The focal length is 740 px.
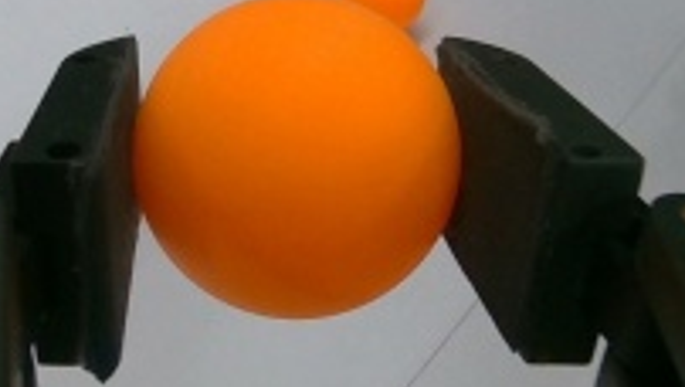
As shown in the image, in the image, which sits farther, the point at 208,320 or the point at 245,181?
the point at 208,320

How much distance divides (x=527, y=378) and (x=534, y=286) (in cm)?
19.2

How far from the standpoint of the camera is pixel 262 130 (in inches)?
3.38

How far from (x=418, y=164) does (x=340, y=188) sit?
0.011m

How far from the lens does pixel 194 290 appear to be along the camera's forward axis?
0.268m

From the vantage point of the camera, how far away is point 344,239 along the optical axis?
89mm

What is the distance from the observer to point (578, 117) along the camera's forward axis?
9.1cm

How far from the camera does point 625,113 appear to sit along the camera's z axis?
0.353m

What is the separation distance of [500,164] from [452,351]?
187 millimetres

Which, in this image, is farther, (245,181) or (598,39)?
(598,39)

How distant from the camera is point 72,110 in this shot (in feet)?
0.283

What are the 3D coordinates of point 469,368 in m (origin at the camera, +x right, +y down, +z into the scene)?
(0.043, 0.061, 0.267)

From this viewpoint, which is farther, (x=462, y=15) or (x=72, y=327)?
(x=462, y=15)

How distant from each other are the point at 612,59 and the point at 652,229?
318mm

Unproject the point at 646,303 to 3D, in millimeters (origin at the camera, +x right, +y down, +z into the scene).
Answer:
(30, 11, 80)

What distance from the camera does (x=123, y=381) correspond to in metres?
0.244

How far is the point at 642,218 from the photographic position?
0.085 m

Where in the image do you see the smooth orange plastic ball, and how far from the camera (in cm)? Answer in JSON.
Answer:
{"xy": [296, 154], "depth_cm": 8.6}
